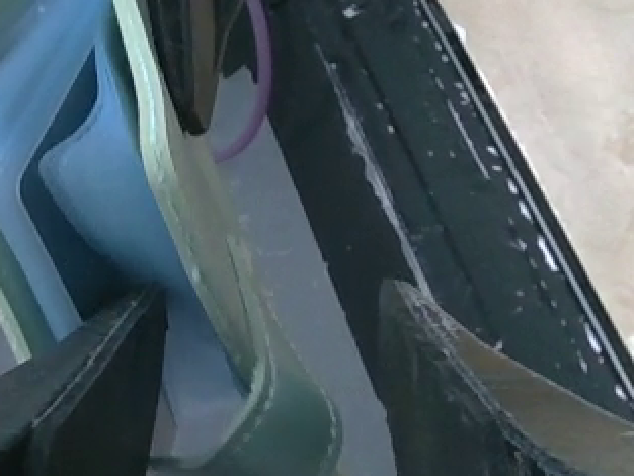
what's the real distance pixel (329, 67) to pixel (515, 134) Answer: ~11.6cm
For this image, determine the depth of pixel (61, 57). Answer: It's roughly 11.6cm from the lens.
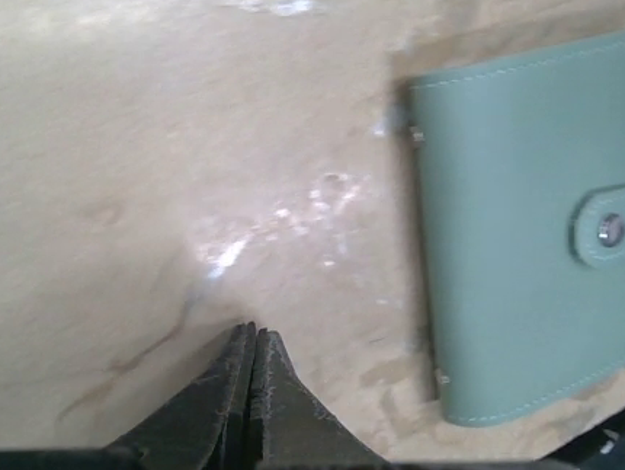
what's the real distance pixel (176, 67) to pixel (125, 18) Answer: ~1.5cm
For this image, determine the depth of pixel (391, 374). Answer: It's roughly 17.4cm from the lens.
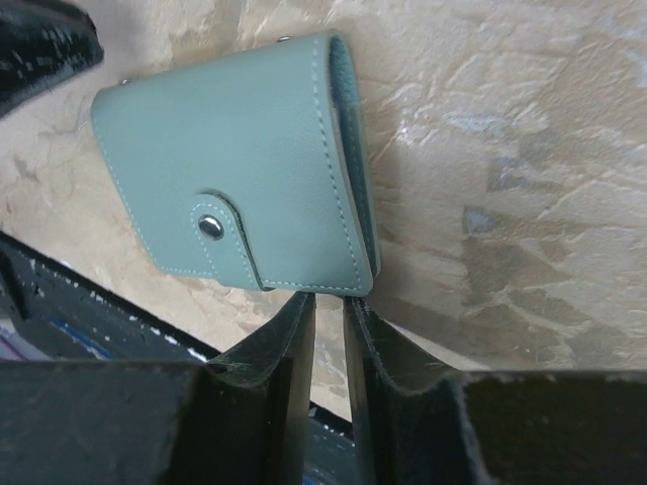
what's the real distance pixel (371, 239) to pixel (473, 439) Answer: ~9.6cm
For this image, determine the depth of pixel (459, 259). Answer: It's roughly 12.2cm from the lens.
